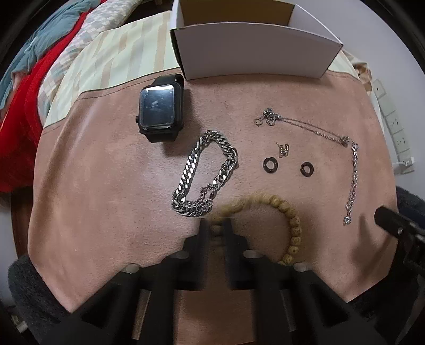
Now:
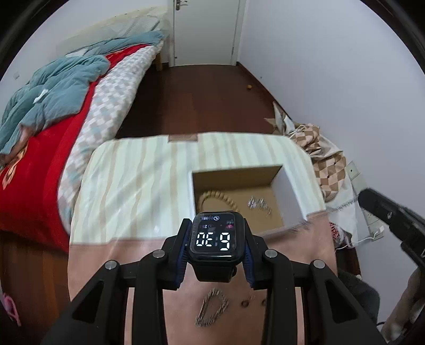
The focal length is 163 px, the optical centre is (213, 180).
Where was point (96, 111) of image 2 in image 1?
[87, 26]
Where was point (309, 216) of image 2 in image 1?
[342, 73]
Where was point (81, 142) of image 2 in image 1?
[70, 48]
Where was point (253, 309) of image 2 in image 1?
[287, 176]
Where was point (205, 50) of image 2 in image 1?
out of view
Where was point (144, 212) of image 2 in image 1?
[122, 59]
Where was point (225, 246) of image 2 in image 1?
moved
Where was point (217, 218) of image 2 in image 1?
moved
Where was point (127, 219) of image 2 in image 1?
[101, 73]
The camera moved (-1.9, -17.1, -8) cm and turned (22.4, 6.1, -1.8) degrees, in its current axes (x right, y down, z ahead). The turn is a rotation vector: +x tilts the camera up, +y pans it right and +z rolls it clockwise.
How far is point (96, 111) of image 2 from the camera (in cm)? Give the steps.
Same point in image 1: (87, 26)
Lens distortion: too large to triangulate
Depth ≈ 42.6 cm
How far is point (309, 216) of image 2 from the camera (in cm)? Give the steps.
Same point in image 1: (342, 73)
Lens distortion: too large to triangulate
Depth ≈ 31.3 cm
